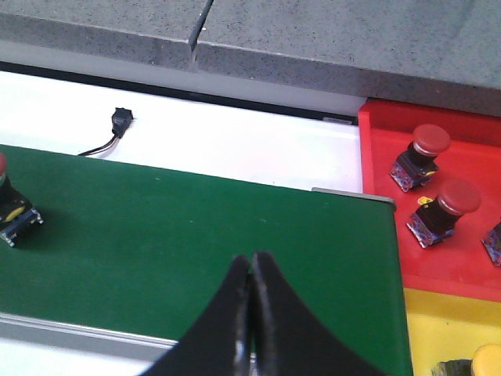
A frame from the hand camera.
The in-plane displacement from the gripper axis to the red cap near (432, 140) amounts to 18.3 centimeters to the right and 3.1 centimeters down.
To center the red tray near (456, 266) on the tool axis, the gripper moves 20.6 centimeters to the right and 15.0 centimeters down.
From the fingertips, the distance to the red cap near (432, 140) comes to 34.2 centimeters.
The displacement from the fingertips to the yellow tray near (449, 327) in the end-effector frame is 18.0 centimeters to the right, 18.0 centimeters down and 18.9 centimeters forward.
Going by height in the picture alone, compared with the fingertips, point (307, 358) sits lower.
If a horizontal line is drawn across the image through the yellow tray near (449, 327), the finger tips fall above it.
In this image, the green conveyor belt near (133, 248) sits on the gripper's left.
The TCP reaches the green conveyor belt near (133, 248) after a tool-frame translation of 9.5 centimeters to the left, 8.9 centimeters down and 17.1 centimeters forward.
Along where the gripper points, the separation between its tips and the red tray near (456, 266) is 24.0 centimeters.
